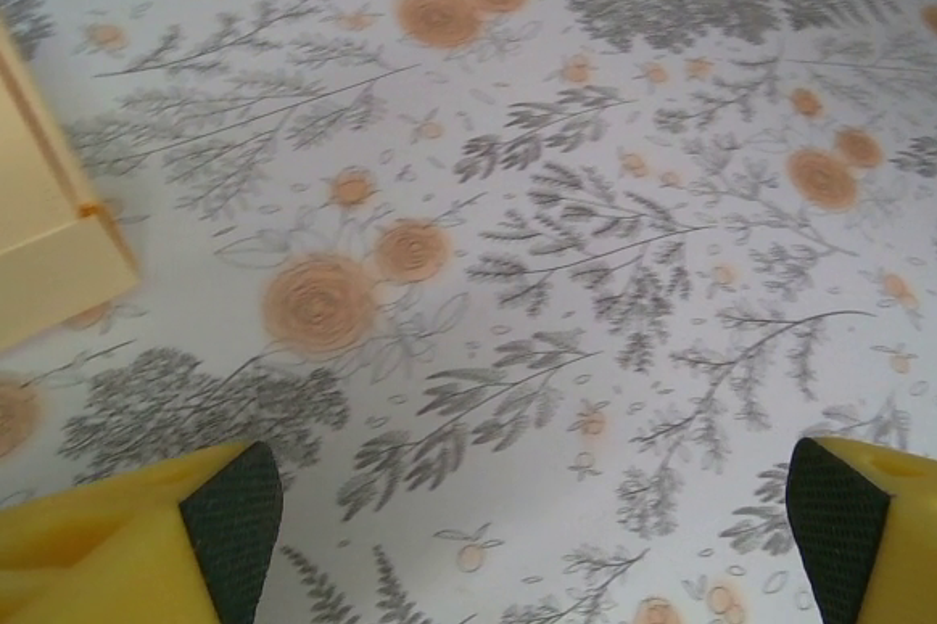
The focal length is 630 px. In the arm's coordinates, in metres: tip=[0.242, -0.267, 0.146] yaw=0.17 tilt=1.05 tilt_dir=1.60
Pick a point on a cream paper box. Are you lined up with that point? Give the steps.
Cream paper box: pixel (66, 259)
Where the gripper would land if lowered vertically: (437, 567)
Gap right in the picture: about -0.124 m
Gap up in the picture: about 0.079 m
Picture right, in the arm's axes = (cos(yaw), sin(yaw)) = (cos(0.17), sin(0.17)) = (0.986, 0.169)
Picture up, in the arm's axes = (-sin(yaw), cos(yaw)) = (-0.169, 0.986)
Move = gap right * picture right + gap up * picture up = -0.124 * (0.986, 0.169) + 0.079 * (-0.169, 0.986) = (-0.136, 0.057) m
New position = tip + move = (0.242, -0.267) + (-0.136, 0.057) = (0.106, -0.210) m
Distance to move = sqrt((-0.136)^2 + 0.057^2) = 0.147 m
Lined up (within 0.02 m)? 0.147 >= 0.02, so no
